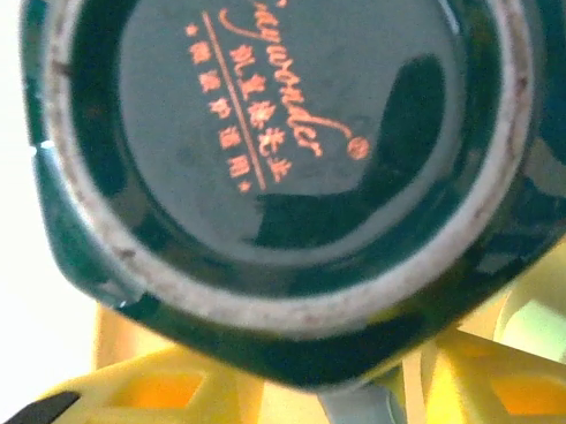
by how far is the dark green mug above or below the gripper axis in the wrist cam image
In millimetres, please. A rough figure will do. 59 up
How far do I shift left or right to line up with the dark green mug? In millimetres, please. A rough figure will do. 15 left
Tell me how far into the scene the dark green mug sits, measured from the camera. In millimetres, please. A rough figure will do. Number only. 46
